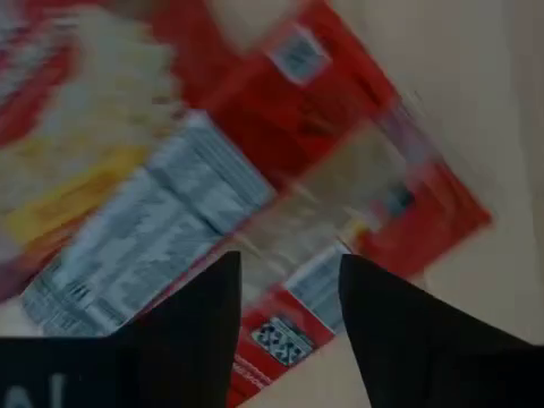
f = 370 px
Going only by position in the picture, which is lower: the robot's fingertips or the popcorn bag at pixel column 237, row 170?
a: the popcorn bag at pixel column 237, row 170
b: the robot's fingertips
b: the robot's fingertips

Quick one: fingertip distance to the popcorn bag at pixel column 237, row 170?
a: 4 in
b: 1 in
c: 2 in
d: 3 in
c: 2 in

